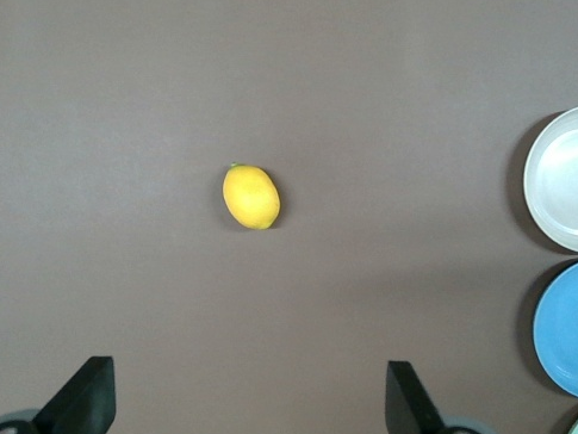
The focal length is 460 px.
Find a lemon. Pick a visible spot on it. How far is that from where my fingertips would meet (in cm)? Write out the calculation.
Where the fingertips would meet: pixel (251, 383), depth ≈ 16.4 cm
Lemon: pixel (250, 197), depth ≈ 55.8 cm
Forward = object depth - fingertip depth = 55.8 - 16.4 = 39.4 cm
Right of the fingertips ≈ -2.5 cm
Down from the fingertips ≈ -7.6 cm
Total distance = √(forward² + right² + down²) = √(39.4² + (-2.5)² + (-7.6)²) = 40.2 cm
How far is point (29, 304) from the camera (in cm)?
61.8
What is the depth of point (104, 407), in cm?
14.2
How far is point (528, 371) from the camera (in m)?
0.622
